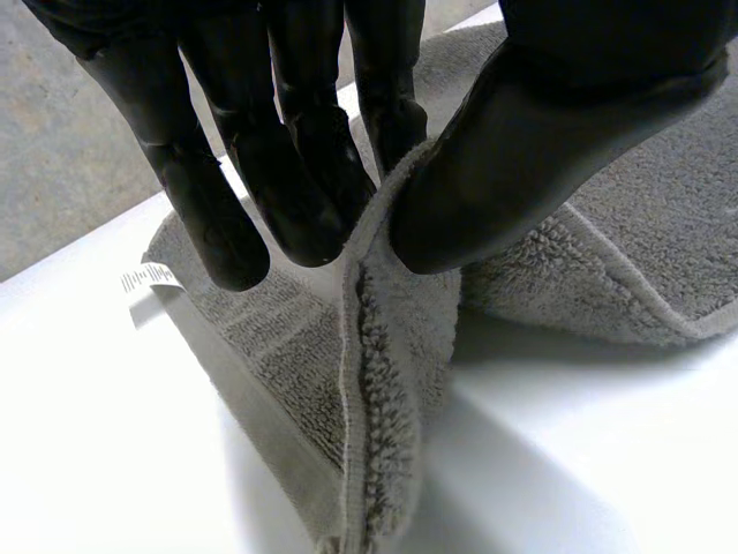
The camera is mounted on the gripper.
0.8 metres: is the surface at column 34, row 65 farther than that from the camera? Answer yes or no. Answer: no
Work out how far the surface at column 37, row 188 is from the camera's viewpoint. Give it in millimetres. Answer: Roughly 574 millimetres from the viewpoint.
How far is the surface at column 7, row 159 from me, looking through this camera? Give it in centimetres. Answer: 55.0 centimetres.
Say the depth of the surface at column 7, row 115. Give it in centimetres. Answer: About 53.6 centimetres from the camera.
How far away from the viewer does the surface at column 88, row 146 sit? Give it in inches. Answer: The surface at column 88, row 146 sits about 23.1 inches away.
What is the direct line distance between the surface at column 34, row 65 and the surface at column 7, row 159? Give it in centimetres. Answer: My estimate is 11.8 centimetres.
